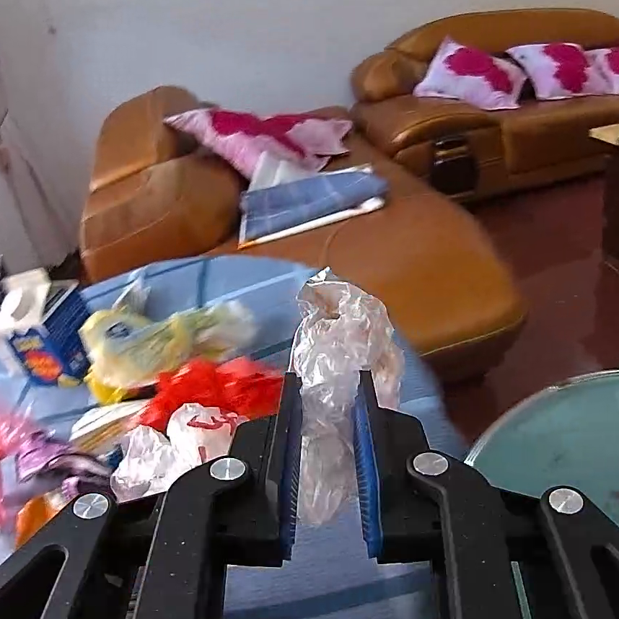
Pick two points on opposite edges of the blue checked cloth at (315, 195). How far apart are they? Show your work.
Real span ≈ 36.6 cm
Edges: (242, 218), (377, 176)
Span in the image = √((377 − 242)² + (218 − 176)²) = 141 px
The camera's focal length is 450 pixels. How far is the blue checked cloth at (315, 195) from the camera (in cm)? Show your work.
Depth = focal length × real span / span in the image = 450 × 36.6 / 141 = 116.8 cm
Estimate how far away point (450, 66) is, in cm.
194.6
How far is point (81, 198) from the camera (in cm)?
243.9
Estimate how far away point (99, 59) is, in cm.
213.7
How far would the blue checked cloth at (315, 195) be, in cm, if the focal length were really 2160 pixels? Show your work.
Depth = focal length × real span / span in the image = 2160 × 36.6 / 141 = 560.7 cm
